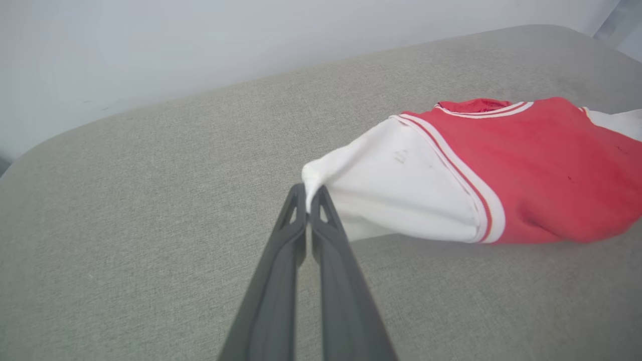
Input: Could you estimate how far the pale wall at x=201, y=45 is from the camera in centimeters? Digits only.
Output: 49.7
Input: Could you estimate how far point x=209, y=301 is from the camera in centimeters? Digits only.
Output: 19.6
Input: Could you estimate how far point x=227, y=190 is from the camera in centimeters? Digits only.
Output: 25.6
